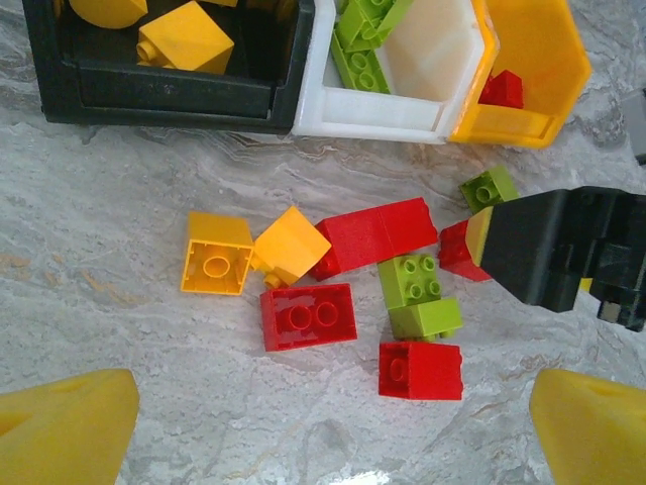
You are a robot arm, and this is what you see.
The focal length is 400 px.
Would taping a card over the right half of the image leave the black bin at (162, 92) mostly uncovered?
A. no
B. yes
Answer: B.
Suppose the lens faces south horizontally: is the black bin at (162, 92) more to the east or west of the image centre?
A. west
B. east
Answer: B.
